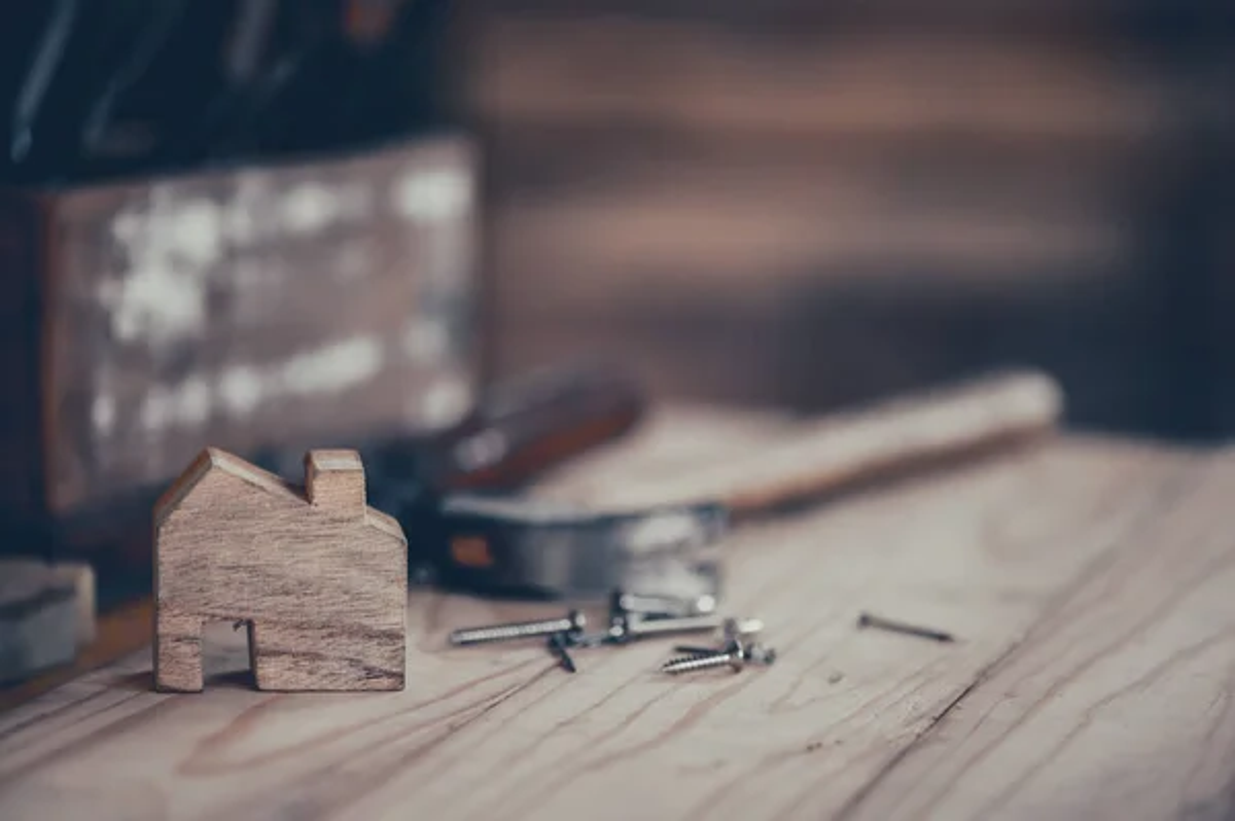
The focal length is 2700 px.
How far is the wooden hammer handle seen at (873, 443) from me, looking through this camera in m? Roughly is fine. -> 0.79
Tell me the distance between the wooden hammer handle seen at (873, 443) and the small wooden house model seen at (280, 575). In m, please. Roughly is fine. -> 0.25
